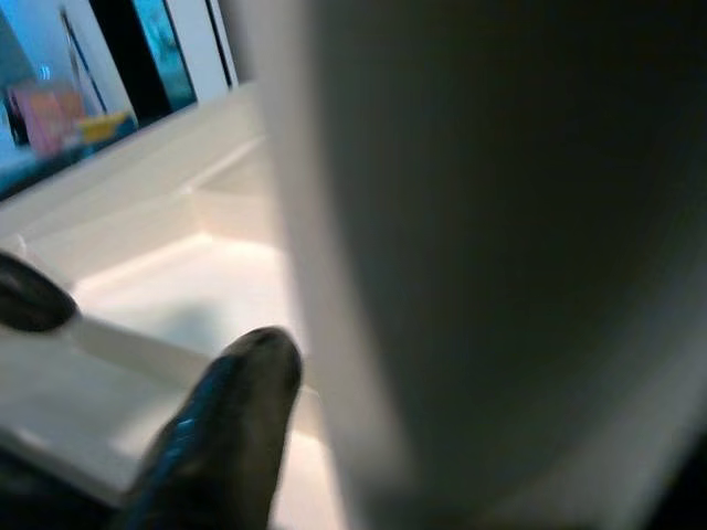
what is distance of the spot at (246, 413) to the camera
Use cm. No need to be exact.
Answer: 7
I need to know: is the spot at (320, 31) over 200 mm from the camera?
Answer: No
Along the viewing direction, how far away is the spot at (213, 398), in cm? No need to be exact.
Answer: 7
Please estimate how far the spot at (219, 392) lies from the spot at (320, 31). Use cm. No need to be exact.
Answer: 10
